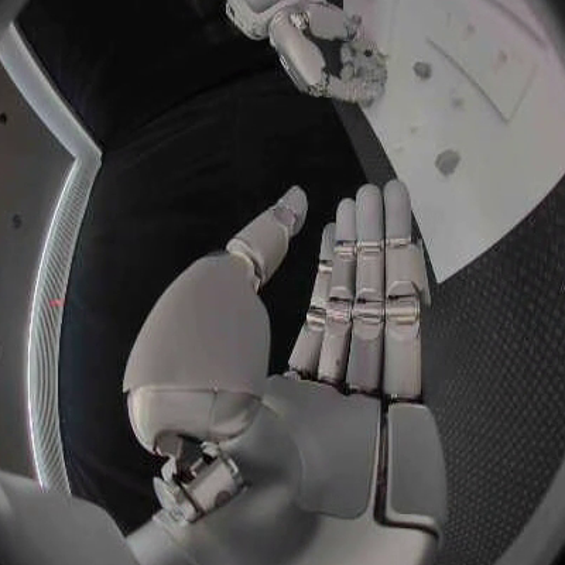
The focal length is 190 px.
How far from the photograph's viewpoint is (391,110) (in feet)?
0.695

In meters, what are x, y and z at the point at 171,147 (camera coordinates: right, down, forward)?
(-0.769, -0.739, 1.078)

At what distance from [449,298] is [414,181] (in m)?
0.131

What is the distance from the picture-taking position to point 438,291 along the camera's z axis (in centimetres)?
20.6

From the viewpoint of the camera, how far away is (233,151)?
946 millimetres

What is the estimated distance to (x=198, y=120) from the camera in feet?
3.737

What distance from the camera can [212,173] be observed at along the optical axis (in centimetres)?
91.3

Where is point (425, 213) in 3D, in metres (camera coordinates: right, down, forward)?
(0.187, -0.068, 0.206)

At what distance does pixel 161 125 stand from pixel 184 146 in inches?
21.07

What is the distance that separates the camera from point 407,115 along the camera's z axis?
0.593ft

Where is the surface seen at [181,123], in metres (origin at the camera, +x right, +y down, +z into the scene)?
(-0.779, -0.972, 1.169)

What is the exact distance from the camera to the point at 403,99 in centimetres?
17.8

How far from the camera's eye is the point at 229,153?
0.948 metres

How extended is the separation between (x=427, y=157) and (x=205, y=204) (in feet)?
2.897

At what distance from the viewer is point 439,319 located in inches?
8.19
